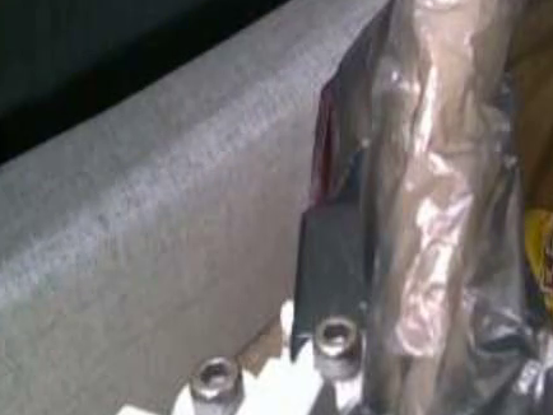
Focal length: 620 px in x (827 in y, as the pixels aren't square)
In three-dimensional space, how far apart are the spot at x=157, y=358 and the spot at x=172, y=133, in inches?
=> Estimated: 4 in.
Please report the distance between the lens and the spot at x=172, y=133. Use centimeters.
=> 26 cm.
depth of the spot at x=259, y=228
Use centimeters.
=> The spot at x=259, y=228 sits about 30 cm away.
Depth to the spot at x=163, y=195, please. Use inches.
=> That's 10 in.
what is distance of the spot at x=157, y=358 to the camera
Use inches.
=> It's 12 in away.
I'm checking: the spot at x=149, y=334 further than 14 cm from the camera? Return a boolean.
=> true
